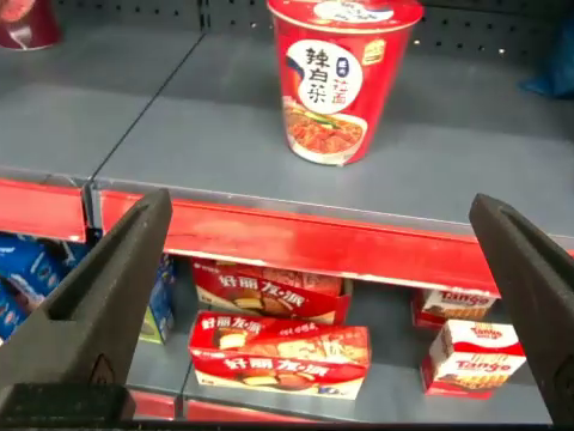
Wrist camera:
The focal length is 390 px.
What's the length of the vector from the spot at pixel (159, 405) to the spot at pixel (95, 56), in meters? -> around 0.488 m
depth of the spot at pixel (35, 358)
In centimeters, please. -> around 6.8 cm
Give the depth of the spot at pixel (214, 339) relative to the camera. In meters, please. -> around 0.532 m
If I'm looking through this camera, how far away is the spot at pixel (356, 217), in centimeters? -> around 27.4 cm
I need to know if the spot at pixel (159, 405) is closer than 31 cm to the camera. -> no
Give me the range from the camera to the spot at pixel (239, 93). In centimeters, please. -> around 38.4 cm
